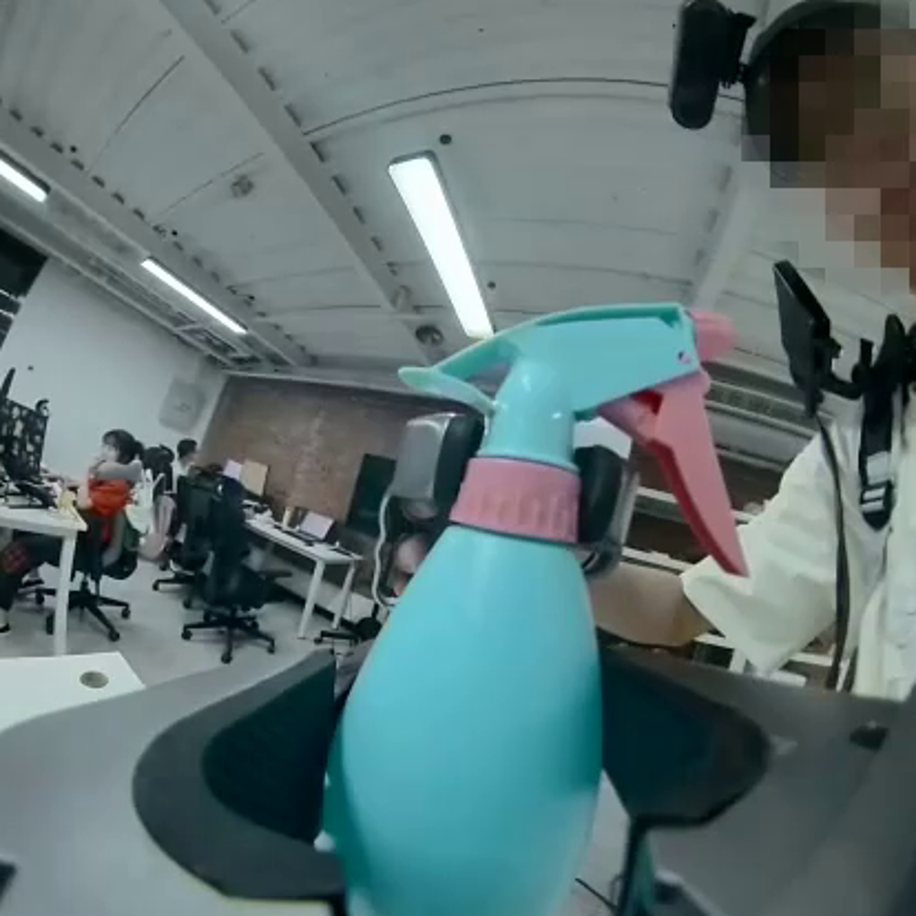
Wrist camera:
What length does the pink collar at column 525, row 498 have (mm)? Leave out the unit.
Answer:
30
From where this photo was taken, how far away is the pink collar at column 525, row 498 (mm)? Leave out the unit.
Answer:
75
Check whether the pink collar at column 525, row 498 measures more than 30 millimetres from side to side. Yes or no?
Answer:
No.
